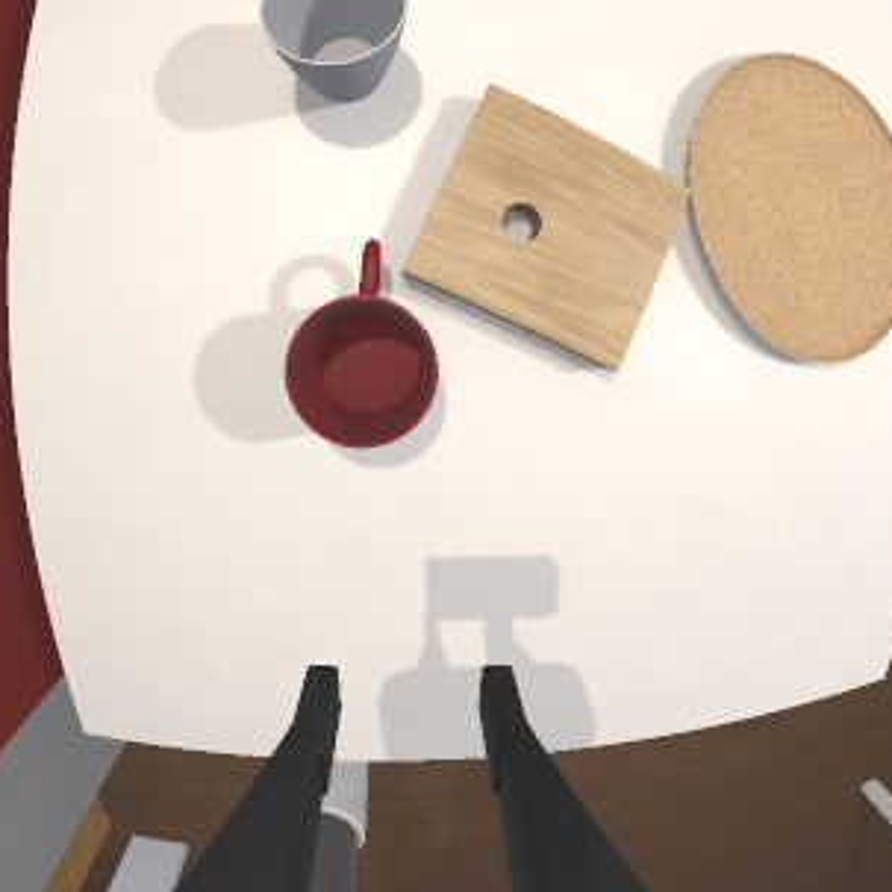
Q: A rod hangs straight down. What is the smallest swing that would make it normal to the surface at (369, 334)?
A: 0 degrees
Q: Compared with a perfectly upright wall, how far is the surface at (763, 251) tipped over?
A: 90 degrees
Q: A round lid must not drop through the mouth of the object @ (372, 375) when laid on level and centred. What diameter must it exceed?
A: 8.3cm
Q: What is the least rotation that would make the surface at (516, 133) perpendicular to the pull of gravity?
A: 0 degrees
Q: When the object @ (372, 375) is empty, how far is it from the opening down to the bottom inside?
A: 7.9cm
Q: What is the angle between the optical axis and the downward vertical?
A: 13 degrees
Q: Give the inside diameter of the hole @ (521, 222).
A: 2.7cm
